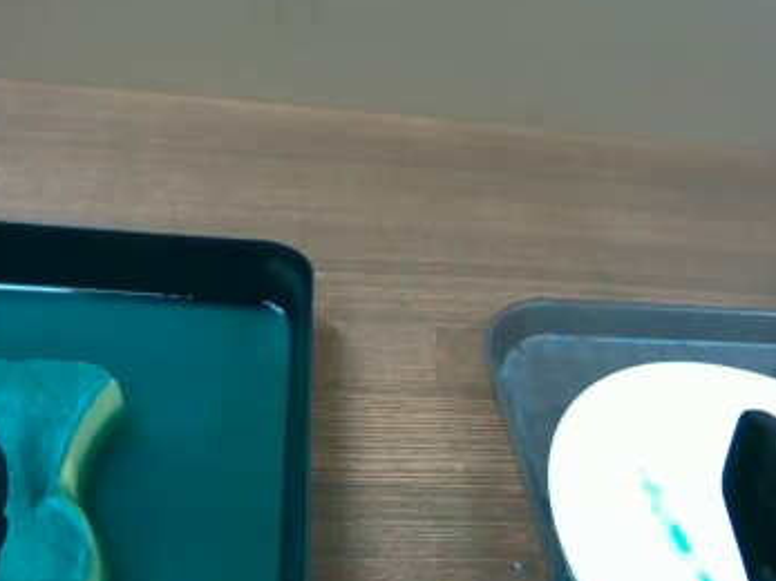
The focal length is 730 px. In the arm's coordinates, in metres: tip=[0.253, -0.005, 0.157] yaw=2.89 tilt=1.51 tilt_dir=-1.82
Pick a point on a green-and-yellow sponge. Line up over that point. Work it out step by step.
Green-and-yellow sponge: at (48, 403)
Spot straight below the gripper: below the picture
Gap right in the picture: about -0.102 m
Gap up in the picture: about 0.129 m
Picture right, in the arm's axes = (cos(yaw), sin(yaw)) = (cos(2.89), sin(2.89)) = (-0.969, 0.249)
Picture up, in the arm's axes = (-sin(yaw), cos(yaw)) = (-0.249, -0.969)
Move = gap right * picture right + gap up * picture up = -0.102 * (-0.969, 0.249) + 0.129 * (-0.249, -0.969) = (0.067, -0.150) m
Goal = tip + move = (0.253, -0.005) + (0.067, -0.150) = (0.320, -0.155) m
Length of the move = sqrt(0.067^2 + (-0.150)^2) = 0.164 m
Lined up to begin with (within 0.02 m)? 0.164 >= 0.02, so no
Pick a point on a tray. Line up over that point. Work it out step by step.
Tray: at (560, 343)
Spot straight below the gripper: below the picture
Gap right in the picture: about 0.123 m
Gap up in the picture: about 0.231 m
Picture right, in the arm's axes = (cos(yaw), sin(yaw)) = (cos(2.89), sin(2.89)) = (-0.969, 0.249)
Picture up, in the arm's axes = (-sin(yaw), cos(yaw)) = (-0.249, -0.969)
Move = gap right * picture right + gap up * picture up = 0.123 * (-0.969, 0.249) + 0.231 * (-0.249, -0.969) = (-0.177, -0.193) m
Goal = tip + move = (0.253, -0.005) + (-0.177, -0.193) = (0.076, -0.198) m
Length of the move = sqrt((-0.177)^2 + (-0.193)^2) = 0.262 m
Lined up to begin with (within 0.02 m)? 0.262 >= 0.02, so no
